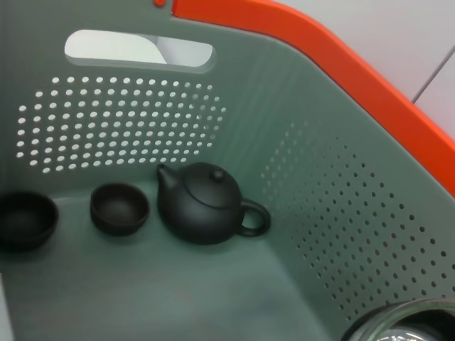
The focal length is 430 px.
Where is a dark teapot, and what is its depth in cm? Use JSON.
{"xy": [202, 206], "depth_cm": 35.7}
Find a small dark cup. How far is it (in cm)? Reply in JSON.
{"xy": [119, 205], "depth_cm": 36.2}
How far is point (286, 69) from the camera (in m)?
0.351
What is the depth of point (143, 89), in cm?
33.0
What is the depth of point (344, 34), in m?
0.381
